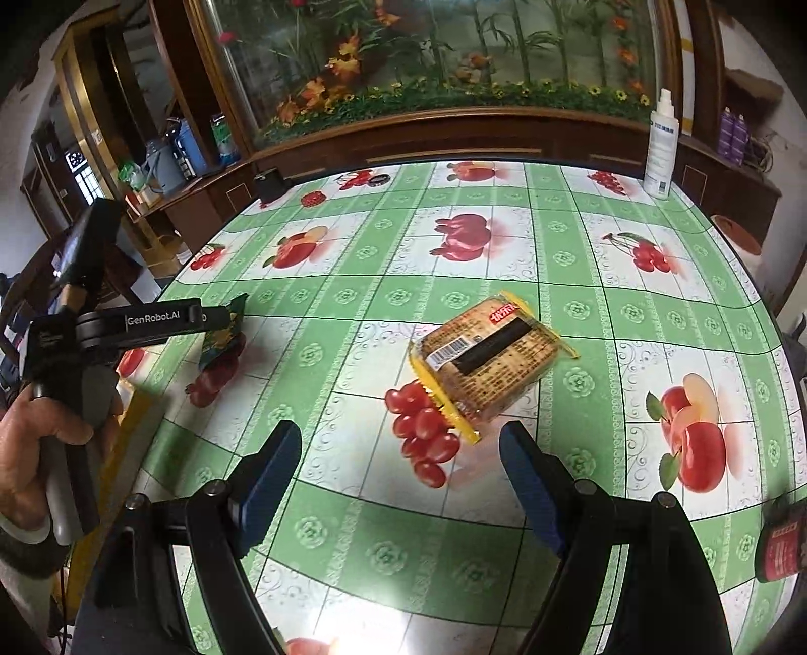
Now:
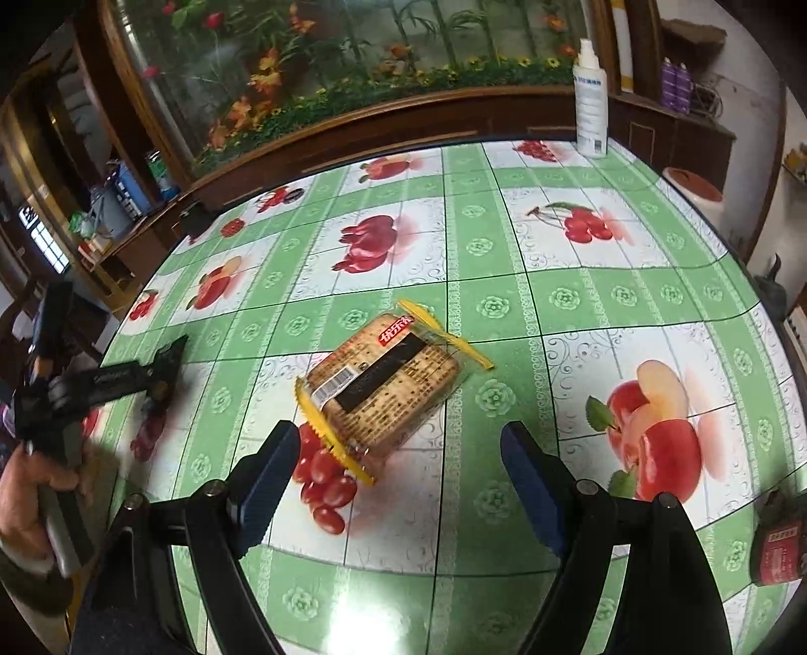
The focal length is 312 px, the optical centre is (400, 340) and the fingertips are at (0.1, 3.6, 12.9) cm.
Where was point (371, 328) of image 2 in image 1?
[482, 308]
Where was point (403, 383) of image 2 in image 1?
[513, 357]
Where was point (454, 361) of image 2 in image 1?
[554, 345]
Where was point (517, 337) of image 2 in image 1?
[596, 337]
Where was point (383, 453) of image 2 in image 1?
[490, 415]
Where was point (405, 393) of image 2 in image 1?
[515, 365]
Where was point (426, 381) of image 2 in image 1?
[533, 358]
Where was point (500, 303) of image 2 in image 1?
[582, 308]
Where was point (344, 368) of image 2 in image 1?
[459, 337]
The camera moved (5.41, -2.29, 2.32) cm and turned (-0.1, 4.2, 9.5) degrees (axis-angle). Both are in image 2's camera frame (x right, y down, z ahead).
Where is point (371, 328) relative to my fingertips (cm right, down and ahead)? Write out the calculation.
Match in image 1: (482, 308)
Lens distortion: small
Without the rotation = (482, 308) rotated by (0.1, -4.2, -9.5) degrees = (452, 297)
Disparity in x = 452 - 371 = 81 px
Pixels from centre = 452 - 400 = 52 px
Depth = (focal length · move right - pixels from centre · move ahead) / disparity = (312 · 5.41 - 52 · 2.32) / 81 = (1687.92 - 120.64) / 81 = 1567.28 / 81 = 19.3 cm
Right of the camera = (x - centre x) · depth / focal length = (371 - 400) · 19.3 / 312 = -1.8 cm
Down from the camera = (y - centre y) · depth / focal length = (328 - 340) · 19.3 / 312 = -0.7 cm
Offset = (right, down, depth) - fingertips = (-1.8, -0.7, 19.3) - (0.1, 3.6, 12.9) = (-1.9, -4.3, 6.4) cm
Between the fingers? no
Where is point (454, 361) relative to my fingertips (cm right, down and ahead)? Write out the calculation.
Match in image 1: (554, 345)
Lens distortion: too large to triangulate
Depth ≈ 16.1 cm
Right of the camera = (x - centre x) · depth / focal length = (454 - 400) · 16.1 / 312 = 2.8 cm
Down from the camera = (y - centre y) · depth / focal length = (361 - 340) · 16.1 / 312 = 1.1 cm
Offset = (right, down, depth) - fingertips = (2.8, 1.1, 16.1) - (0.1, 3.6, 12.9) = (2.7, -2.5, 3.2) cm
Between the fingers? no
